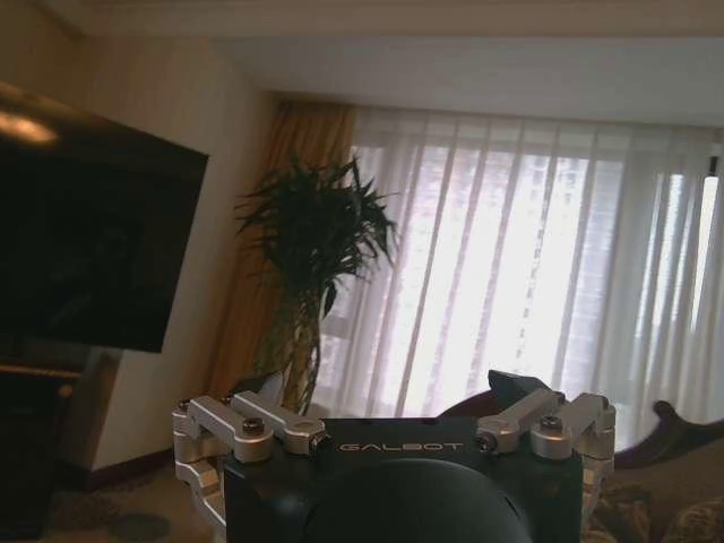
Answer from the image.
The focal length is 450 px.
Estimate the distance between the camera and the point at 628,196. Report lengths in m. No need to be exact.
Roughly 2.3 m

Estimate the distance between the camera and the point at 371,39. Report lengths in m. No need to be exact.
Roughly 1.9 m

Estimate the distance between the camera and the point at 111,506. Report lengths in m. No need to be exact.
Roughly 2.0 m

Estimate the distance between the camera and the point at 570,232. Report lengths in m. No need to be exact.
Roughly 2.4 m

